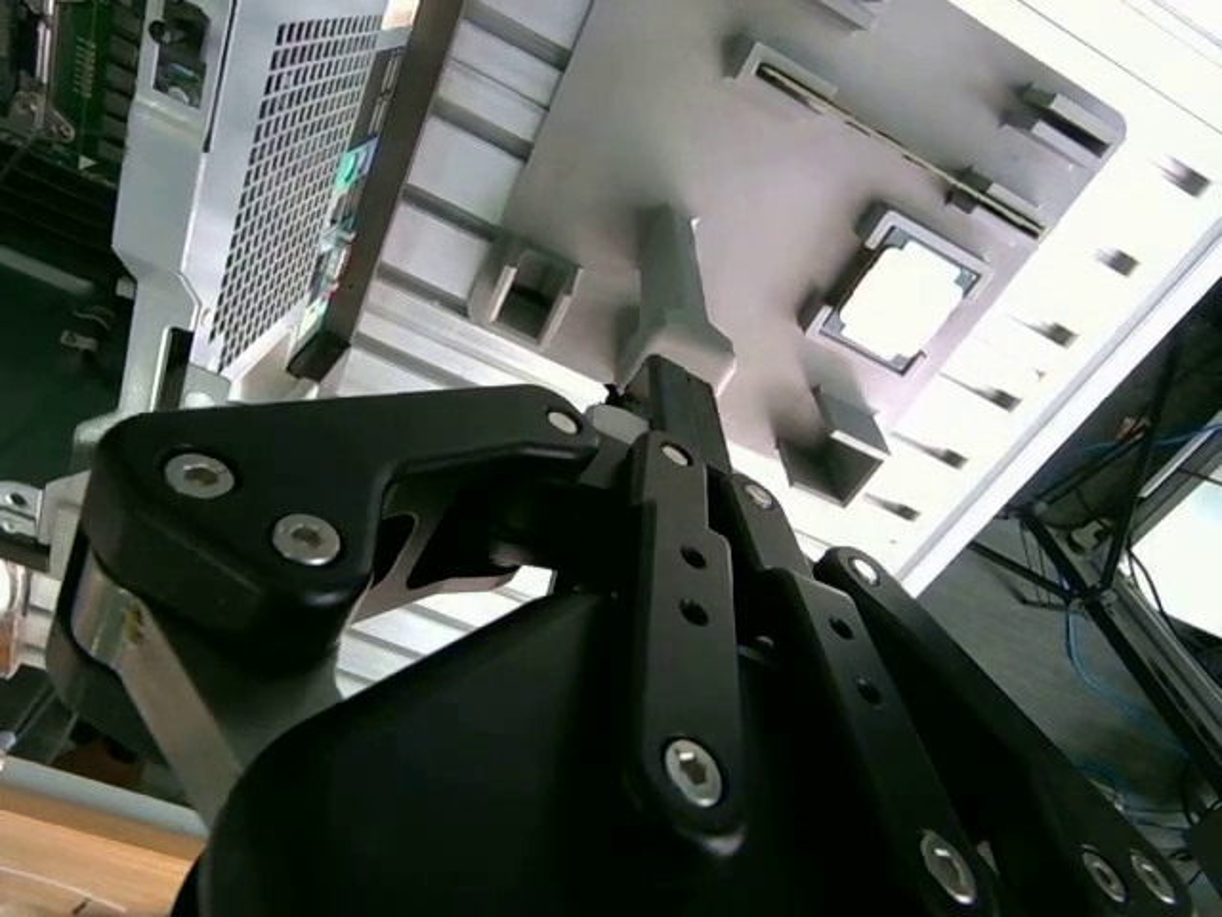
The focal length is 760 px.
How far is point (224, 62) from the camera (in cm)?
15.9
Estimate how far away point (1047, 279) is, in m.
0.349
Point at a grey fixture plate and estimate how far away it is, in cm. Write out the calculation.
Location: (652, 125)
Opposite edges: (558, 94), (997, 292)
Apparent size = sqrt((997 - 558)**2 + (292 - 94)**2) = 482 px
Actual size ~ 21.5 cm
Depth = focal length * actual size / apparent size = 760 * 21.5 / 482 = 33.9 cm
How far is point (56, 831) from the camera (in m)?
0.795
